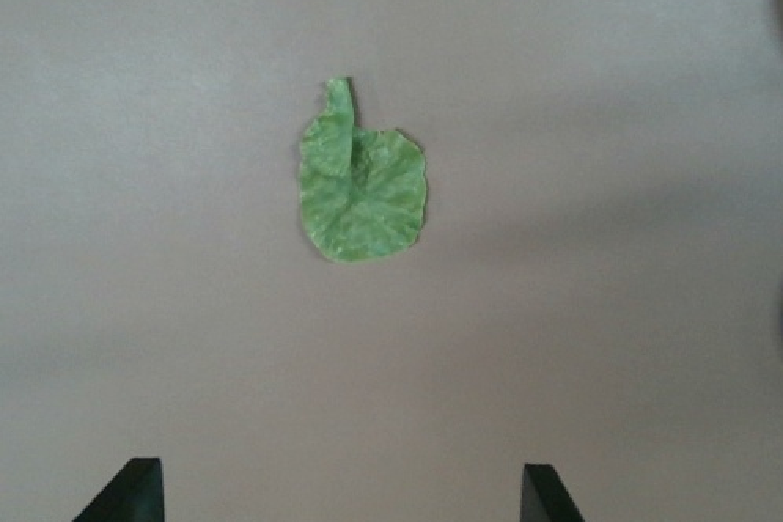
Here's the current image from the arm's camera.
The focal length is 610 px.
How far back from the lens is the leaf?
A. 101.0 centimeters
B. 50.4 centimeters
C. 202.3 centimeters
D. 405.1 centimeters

B. 50.4 centimeters

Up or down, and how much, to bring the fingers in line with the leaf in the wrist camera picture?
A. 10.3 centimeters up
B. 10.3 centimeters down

A. 10.3 centimeters up

